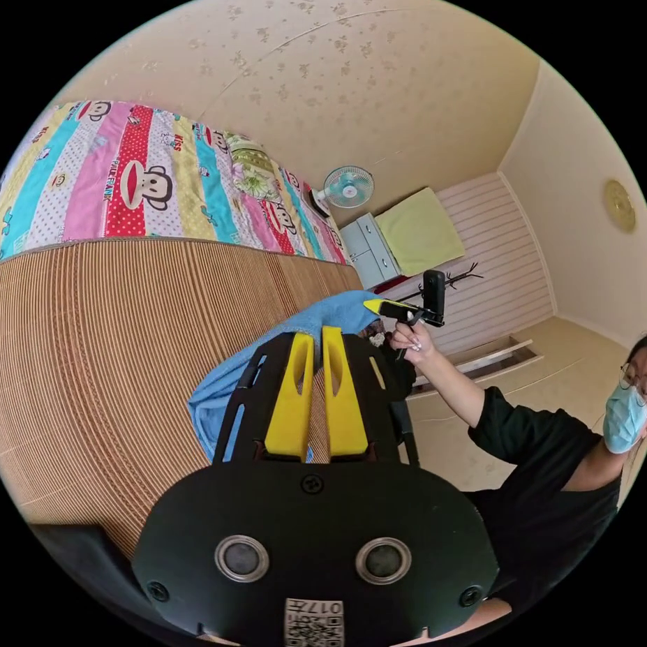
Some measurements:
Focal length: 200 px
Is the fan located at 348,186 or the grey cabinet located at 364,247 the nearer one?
the fan

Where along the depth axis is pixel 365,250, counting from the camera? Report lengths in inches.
102.2 in

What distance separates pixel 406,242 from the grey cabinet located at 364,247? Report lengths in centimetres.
60.8 cm

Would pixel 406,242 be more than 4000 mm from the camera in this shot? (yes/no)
no

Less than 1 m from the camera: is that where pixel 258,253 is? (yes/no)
yes

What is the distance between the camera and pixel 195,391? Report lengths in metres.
0.321 m

